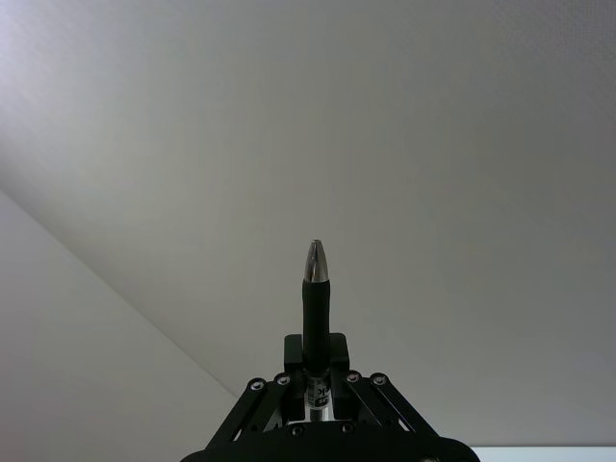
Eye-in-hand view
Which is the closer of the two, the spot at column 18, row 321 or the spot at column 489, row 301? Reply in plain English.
Pretty sure it's the spot at column 489, row 301.
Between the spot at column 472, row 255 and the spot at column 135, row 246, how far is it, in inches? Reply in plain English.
Looks like 19.3 inches.
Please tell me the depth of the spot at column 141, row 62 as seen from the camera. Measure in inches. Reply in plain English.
12.9 inches or so.
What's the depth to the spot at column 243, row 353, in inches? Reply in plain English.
I'd estimate 25.5 inches.
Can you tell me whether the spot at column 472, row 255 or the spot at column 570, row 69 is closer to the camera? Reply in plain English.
Should be the spot at column 570, row 69.
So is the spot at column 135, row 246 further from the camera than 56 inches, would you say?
nope
